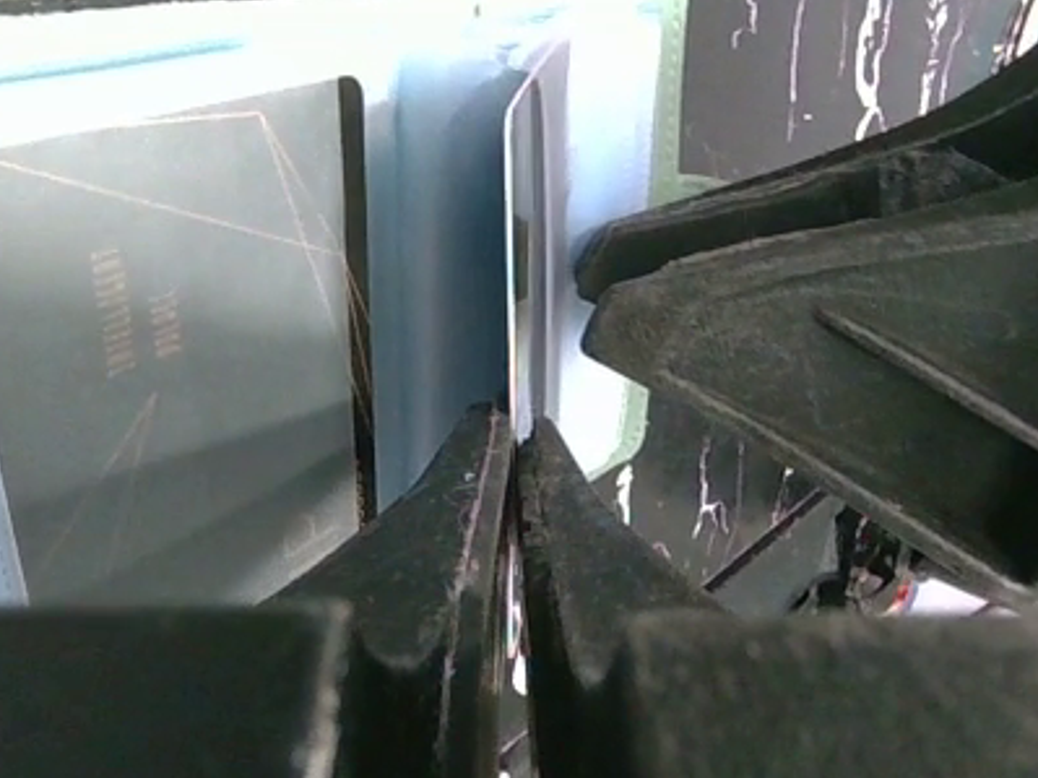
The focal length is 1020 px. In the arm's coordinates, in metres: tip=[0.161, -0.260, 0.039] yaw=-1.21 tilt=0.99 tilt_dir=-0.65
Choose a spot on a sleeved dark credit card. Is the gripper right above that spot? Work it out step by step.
Sleeved dark credit card: pixel (159, 266)
Spot straight below the gripper: (435, 409)
Error right in the picture ≈ -0.042 m
Error up in the picture ≈ 0.036 m
Picture right, in the arm's axes = (cos(yaw), sin(yaw)) = (cos(-1.21), sin(-1.21)) = (0.353, -0.936)
Picture up, in the arm's axes = (-sin(yaw), cos(yaw)) = (0.936, 0.353)
Move = error right × picture right + error up × picture up = -0.042 × (0.353, -0.936) + 0.036 × (0.936, 0.353) = (0.019, 0.052) m
Goal = tip + move = (0.161, -0.260) + (0.019, 0.052) = (0.180, -0.208) m
Distance to move = √(0.019² + 0.052²) = 0.055 m
Lined up (within 0.02 m)? 0.055 ≥ 0.02, so no
